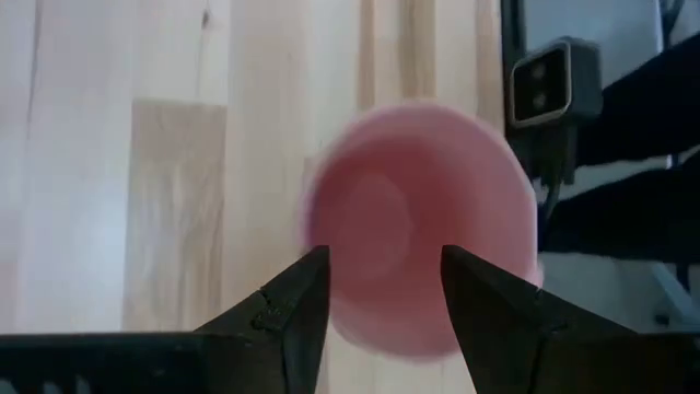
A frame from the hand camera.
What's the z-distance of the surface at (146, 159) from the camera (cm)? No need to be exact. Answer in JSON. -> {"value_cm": 18}
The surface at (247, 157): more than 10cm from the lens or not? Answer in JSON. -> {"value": true}
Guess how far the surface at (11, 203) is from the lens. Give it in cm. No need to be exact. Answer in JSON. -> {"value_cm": 16}
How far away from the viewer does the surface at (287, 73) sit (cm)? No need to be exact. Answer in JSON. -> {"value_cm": 21}
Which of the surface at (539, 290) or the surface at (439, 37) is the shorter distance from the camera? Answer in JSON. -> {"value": "surface at (539, 290)"}
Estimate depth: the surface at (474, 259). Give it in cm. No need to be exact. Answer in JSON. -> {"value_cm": 9}
